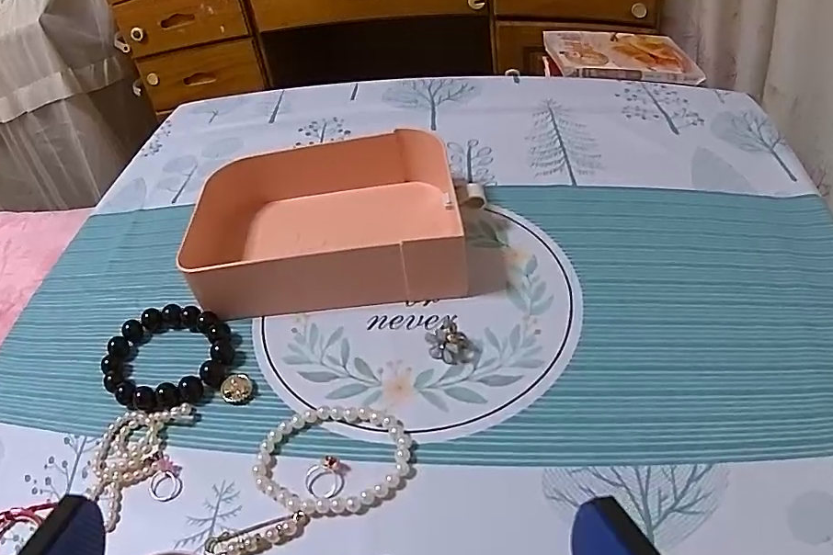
Query: Can I get the width of the peach tray? Round it.
Result: ~19cm.
